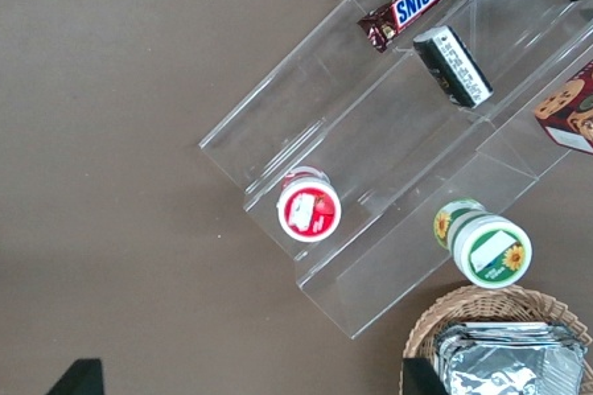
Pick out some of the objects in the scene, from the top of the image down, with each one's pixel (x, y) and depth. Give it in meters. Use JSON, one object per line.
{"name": "small black box", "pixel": [443, 53], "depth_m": 0.409}
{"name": "white red round container", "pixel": [309, 210], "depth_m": 0.411}
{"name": "white green cylindrical container", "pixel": [490, 250], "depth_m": 0.374}

